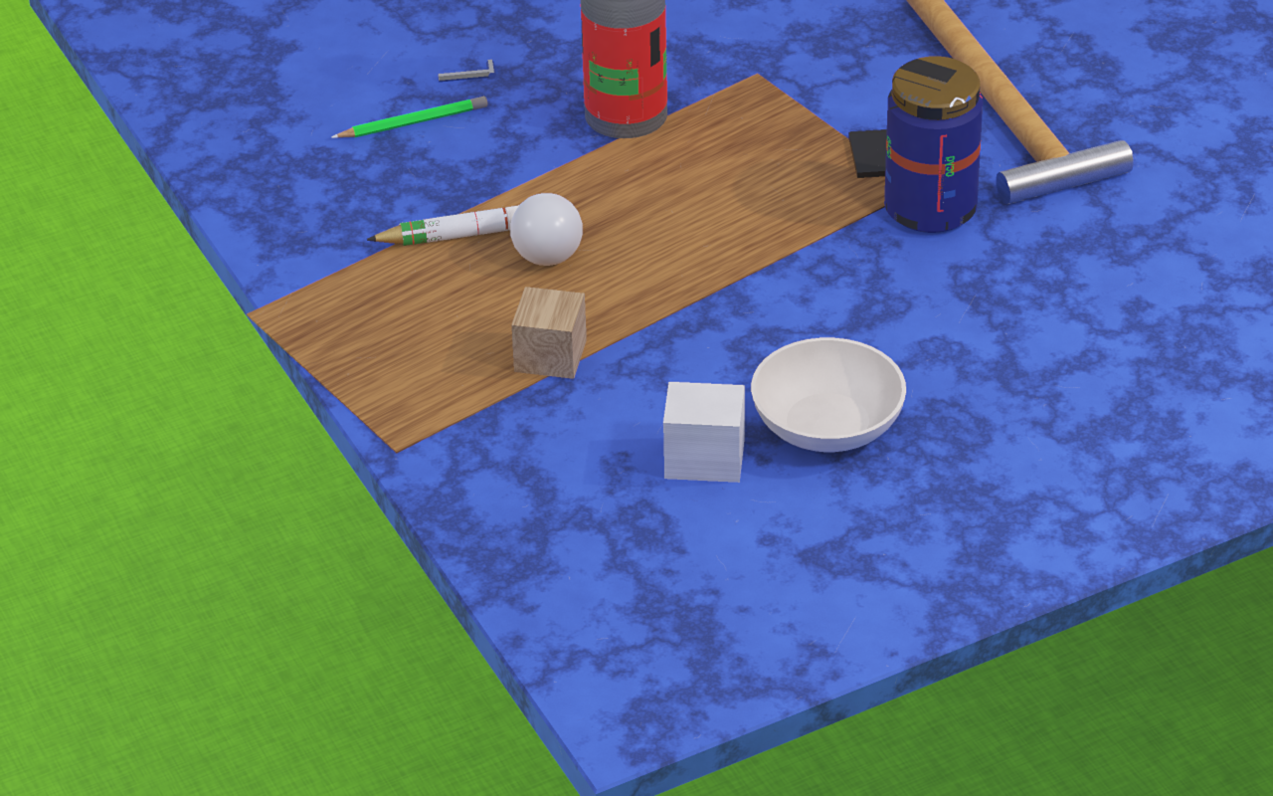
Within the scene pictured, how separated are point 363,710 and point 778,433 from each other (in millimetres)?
846

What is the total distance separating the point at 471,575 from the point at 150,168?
0.58m

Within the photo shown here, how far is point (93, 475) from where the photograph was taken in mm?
3483

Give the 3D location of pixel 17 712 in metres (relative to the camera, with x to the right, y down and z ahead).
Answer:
(-0.585, 0.297, 3.231)

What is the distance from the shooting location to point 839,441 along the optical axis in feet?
8.17

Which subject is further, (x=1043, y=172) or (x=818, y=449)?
(x=1043, y=172)

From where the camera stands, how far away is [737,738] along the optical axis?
2.32 m

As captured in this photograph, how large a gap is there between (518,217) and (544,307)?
115mm

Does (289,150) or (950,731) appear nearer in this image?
(289,150)

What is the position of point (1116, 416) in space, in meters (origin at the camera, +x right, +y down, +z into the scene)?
(0.358, 0.014, 2.553)

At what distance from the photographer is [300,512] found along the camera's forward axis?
3.43 m

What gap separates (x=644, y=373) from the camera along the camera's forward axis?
2601 mm

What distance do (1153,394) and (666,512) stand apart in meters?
0.39

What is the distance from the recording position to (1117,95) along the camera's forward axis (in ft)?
9.38

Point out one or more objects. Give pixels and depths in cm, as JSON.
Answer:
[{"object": "jar", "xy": [933, 144], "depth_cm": 265.8}, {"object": "block", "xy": [703, 432], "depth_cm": 247.7}]

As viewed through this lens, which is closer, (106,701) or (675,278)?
(675,278)

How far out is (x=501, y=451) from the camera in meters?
2.54

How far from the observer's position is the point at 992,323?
2.64 meters
